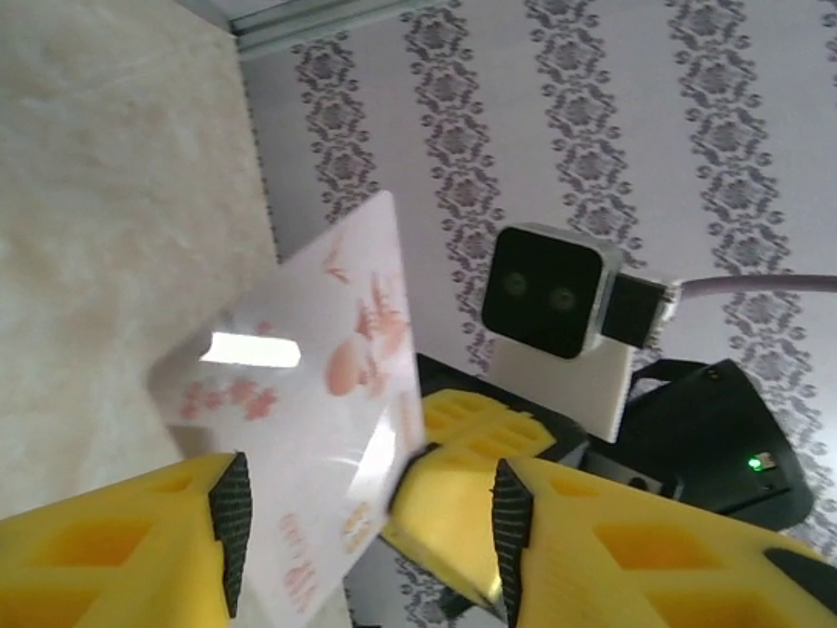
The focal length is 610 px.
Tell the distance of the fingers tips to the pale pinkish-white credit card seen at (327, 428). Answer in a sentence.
The separation between the fingertips and the pale pinkish-white credit card seen at (327, 428) measures 3.4 centimeters.
